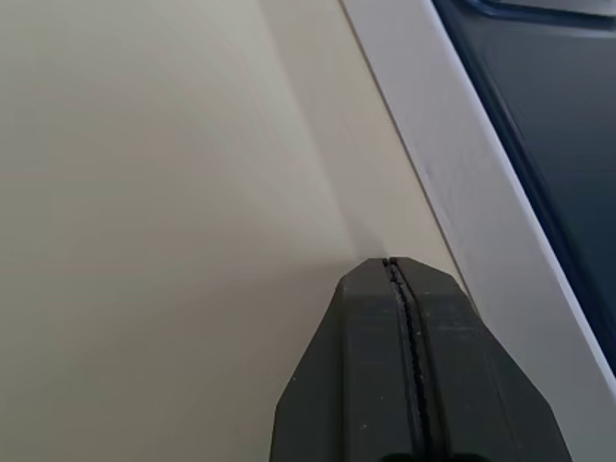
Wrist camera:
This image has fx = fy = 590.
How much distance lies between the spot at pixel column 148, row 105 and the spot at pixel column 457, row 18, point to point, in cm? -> 6.1 centimeters
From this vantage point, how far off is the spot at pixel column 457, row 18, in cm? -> 11.2 centimeters
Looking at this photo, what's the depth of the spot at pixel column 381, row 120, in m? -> 0.127 meters
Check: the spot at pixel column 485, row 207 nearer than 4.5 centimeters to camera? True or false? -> false
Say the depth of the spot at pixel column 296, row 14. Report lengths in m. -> 0.128 meters
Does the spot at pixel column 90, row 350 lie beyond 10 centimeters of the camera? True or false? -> false
